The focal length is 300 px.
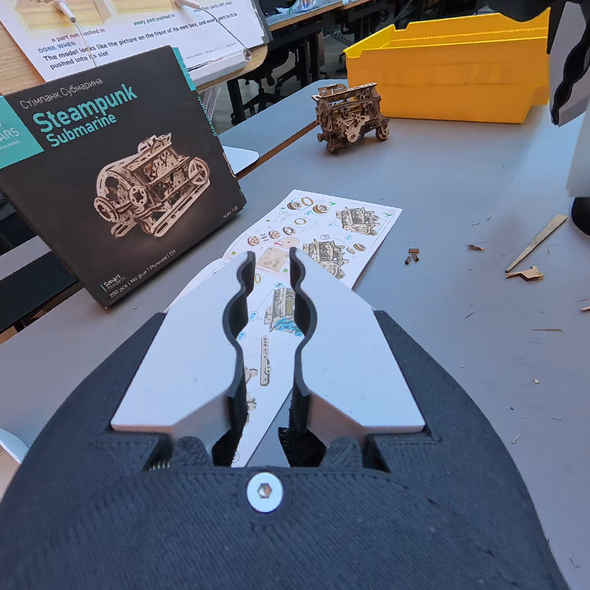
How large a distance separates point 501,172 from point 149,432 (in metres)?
0.446

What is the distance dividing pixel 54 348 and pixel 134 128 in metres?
0.211

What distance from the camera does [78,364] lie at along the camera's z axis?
0.809 ft

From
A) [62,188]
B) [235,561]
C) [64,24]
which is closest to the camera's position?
[235,561]

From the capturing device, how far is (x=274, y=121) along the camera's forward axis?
60.1 centimetres

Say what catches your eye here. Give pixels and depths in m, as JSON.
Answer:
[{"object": "yellow bin", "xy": [461, 74], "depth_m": 0.437}, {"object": "part-built wooden model", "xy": [349, 117], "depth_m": 0.432}, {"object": "dark model box", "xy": [88, 172], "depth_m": 0.239}, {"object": "printed instruction sheet", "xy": [355, 231], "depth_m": 0.325}, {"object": "grey table", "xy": [461, 349], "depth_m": 0.225}]

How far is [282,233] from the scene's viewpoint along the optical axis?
0.332 meters

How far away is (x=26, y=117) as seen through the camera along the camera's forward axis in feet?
0.669

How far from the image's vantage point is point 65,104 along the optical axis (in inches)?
8.61

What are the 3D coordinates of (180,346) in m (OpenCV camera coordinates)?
(-0.032, 0.014, 0.081)

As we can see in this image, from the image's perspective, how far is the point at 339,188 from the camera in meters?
0.391

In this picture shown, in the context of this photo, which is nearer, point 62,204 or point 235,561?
point 235,561

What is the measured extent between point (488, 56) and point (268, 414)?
20.57 inches

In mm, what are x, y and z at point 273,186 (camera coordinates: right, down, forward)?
(-33, -153, 417)

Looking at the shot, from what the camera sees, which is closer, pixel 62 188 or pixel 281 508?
pixel 281 508

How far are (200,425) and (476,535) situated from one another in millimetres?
51

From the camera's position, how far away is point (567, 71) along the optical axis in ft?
0.889

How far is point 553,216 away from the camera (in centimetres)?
30.4
